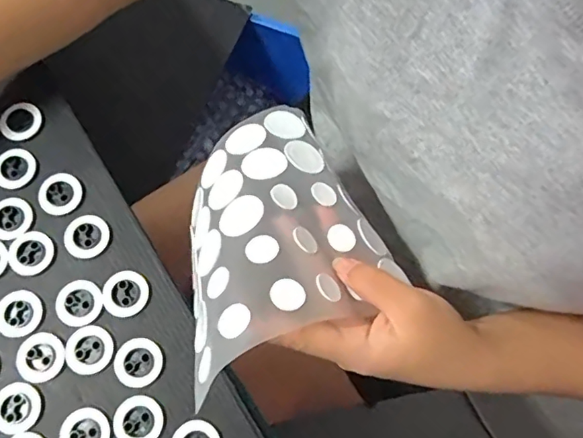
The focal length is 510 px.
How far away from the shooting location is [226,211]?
306 mm

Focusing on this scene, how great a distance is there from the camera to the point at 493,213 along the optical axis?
0.912 feet

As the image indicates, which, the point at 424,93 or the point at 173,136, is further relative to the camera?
the point at 173,136

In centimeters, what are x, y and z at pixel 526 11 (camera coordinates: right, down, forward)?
(11.0, -9.8, 23.9)

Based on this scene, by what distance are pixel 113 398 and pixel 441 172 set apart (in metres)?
0.24

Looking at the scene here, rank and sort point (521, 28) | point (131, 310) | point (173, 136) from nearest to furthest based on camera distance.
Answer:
1. point (521, 28)
2. point (131, 310)
3. point (173, 136)

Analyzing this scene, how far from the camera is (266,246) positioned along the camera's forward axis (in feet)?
0.91

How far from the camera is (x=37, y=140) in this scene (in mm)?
352

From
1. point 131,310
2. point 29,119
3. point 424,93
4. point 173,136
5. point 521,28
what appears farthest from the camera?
point 173,136

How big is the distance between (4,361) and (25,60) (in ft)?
0.65

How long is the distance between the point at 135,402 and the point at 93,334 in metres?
0.05

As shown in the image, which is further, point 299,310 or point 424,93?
point 424,93

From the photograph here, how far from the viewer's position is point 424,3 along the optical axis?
0.26 meters

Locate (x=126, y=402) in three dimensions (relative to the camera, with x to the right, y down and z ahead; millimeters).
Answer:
(-98, 109, 301)

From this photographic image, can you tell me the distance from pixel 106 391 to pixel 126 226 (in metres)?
0.10

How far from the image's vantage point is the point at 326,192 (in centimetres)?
32.4

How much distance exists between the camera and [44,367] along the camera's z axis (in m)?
0.31

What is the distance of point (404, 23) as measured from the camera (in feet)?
0.90

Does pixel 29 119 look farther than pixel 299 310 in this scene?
Yes

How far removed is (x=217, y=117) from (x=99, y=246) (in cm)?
89.2

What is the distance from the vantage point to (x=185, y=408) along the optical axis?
0.984 feet

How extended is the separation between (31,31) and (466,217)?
0.980ft

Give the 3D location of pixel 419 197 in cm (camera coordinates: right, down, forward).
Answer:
(8.2, -1.4, 32.3)
